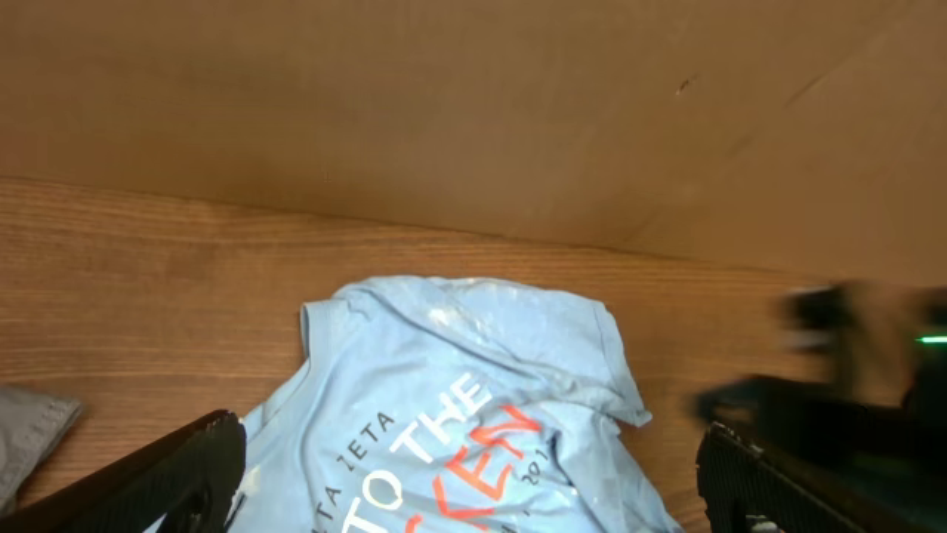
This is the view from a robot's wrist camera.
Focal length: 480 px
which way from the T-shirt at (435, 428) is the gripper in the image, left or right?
Right
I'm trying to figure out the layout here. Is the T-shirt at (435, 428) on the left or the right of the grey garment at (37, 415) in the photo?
Right
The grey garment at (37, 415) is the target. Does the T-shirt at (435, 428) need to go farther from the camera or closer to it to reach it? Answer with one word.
Closer
